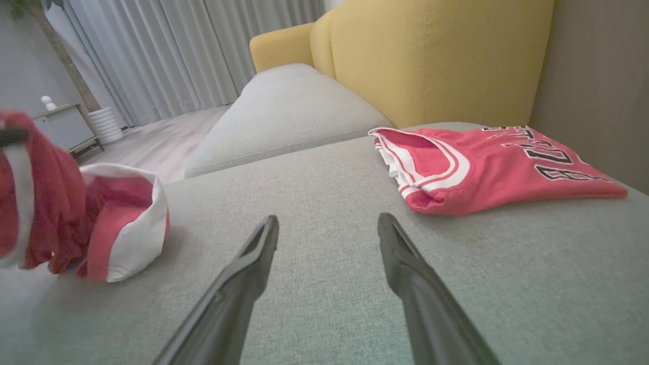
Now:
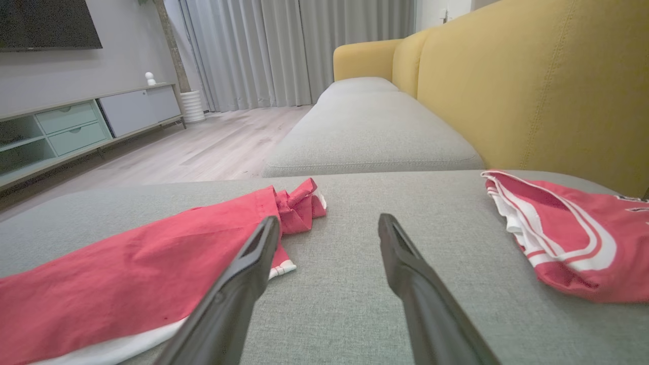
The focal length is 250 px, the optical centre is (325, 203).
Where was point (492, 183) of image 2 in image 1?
[377, 139]
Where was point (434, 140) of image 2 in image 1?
[346, 113]
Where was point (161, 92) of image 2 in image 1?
[65, 116]
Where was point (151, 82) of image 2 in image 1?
[50, 106]
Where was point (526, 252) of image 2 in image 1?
[399, 189]
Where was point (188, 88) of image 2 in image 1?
[97, 106]
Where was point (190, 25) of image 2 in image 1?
[84, 35]
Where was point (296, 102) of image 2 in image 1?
[223, 101]
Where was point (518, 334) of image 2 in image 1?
hidden
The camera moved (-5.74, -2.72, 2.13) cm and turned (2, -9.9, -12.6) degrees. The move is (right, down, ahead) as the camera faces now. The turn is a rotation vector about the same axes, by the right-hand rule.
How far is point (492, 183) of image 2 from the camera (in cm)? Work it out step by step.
Same point in image 1: (377, 139)
Lens distortion: small
Without the rotation = (377, 139) rotated by (-2, 9.9, 12.6) degrees = (436, 163)
Parallax in x = 436 - 492 = -56 px
Pixels from centre = 436 - 325 = 111 px
Depth = (focal length × move right - pixels from centre × move ahead) / parallax = (250 × (-5.74) - 111 × 2.13) / (-56) = (-1435 - 236.43) / (-56) = -1671.43 / (-56) = 29.8 cm
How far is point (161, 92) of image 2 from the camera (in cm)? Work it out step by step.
Same point in image 1: (65, 116)
Lens distortion: too large to triangulate
Depth by eye ≈ 252.8 cm
